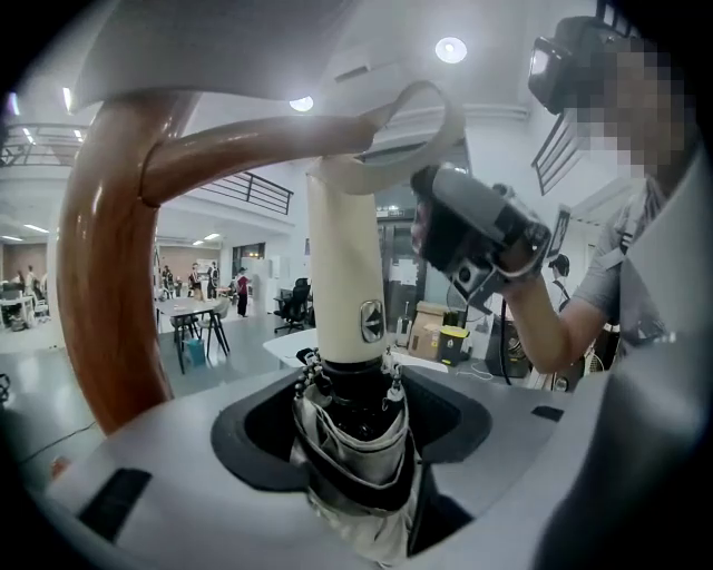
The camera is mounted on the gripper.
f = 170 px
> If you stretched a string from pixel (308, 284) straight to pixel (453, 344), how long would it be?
around 270 cm
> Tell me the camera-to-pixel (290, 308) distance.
around 311 cm
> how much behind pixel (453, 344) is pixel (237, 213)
around 108 cm
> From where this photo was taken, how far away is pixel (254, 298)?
around 507 cm
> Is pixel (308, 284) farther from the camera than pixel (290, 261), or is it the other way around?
pixel (290, 261)
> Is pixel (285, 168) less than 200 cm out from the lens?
nope
